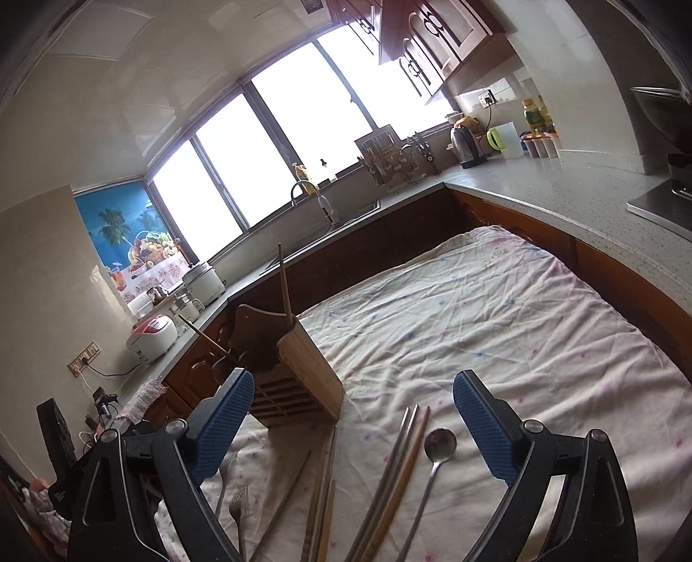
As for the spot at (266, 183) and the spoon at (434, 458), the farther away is the spot at (266, 183).
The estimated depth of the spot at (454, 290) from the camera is 0.5 meters.
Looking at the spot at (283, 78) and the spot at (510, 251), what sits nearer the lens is the spot at (510, 251).
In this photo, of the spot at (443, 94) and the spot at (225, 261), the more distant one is the spot at (225, 261).
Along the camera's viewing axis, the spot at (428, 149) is 1.4 meters out.
